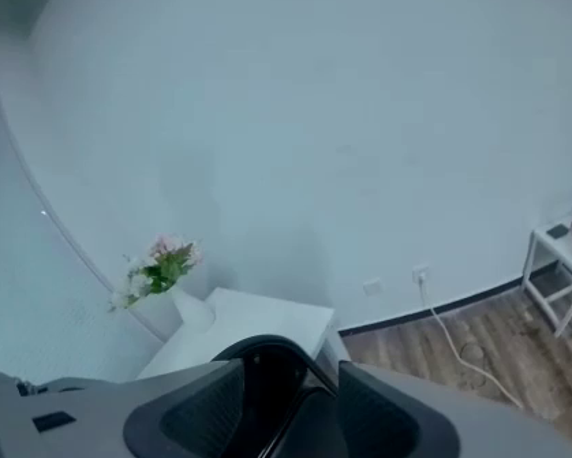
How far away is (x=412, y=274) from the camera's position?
0.92m

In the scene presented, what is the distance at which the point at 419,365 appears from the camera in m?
0.81

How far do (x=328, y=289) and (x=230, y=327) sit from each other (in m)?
0.58

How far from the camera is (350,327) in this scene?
3.739ft

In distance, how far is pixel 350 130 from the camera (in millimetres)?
693

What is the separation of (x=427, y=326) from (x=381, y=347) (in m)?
0.32

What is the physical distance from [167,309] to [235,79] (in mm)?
1185

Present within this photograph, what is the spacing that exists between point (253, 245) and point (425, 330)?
110.3 centimetres

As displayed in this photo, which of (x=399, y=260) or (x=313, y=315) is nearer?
(x=313, y=315)

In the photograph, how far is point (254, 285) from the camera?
108.1cm

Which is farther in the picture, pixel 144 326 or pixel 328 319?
pixel 144 326

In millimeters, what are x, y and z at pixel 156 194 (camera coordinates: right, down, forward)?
(-623, -179, 914)

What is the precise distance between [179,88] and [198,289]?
1030 millimetres

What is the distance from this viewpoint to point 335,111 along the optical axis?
0.67 metres

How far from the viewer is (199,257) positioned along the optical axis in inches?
24.72

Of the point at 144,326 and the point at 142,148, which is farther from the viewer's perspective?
the point at 144,326

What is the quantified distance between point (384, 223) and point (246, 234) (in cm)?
61.6

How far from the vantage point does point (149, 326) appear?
0.95m

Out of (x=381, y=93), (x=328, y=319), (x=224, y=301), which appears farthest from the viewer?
(x=224, y=301)

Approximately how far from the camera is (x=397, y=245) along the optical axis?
863mm

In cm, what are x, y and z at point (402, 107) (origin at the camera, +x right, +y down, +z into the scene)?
(39.6, -43.8, 62.4)

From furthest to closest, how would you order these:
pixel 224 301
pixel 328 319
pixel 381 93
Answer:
pixel 224 301 → pixel 381 93 → pixel 328 319

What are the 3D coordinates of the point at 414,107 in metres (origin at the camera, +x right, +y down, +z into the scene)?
(0.441, -0.443, 0.615)
